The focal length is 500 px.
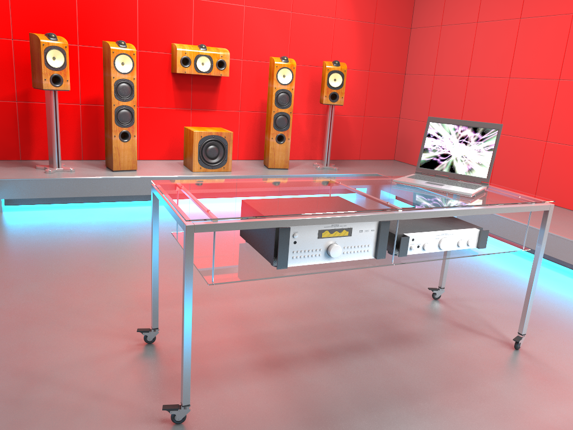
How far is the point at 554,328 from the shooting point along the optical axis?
2.47 m

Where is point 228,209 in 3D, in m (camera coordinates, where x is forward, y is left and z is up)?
(1.56, 0.18, 0.02)

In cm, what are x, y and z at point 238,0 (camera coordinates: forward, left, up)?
(474, 46, 205)

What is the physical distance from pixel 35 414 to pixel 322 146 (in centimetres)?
436

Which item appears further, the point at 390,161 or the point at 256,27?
the point at 390,161

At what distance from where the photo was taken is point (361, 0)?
5.27 m

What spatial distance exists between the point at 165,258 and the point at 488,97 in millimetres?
3406

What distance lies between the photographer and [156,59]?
457 cm

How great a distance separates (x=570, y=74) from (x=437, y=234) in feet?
9.46

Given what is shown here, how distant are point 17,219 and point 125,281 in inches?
56.4

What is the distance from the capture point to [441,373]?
2.00 m

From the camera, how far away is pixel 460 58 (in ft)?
16.3

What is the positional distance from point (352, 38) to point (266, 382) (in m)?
4.37

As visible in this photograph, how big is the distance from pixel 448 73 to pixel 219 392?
439 centimetres

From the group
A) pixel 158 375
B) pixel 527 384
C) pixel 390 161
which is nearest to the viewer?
pixel 158 375

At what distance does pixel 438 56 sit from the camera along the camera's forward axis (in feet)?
17.2

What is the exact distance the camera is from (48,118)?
3.94m

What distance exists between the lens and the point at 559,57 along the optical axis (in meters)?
4.00

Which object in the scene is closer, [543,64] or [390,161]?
[543,64]

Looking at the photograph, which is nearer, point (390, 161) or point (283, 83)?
point (283, 83)

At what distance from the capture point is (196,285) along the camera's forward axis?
2655 millimetres

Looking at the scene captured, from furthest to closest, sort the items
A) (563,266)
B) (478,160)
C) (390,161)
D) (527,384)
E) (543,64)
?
(390,161), (543,64), (563,266), (478,160), (527,384)

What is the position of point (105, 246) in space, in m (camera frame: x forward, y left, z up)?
(3.13, 1.14, -0.20)
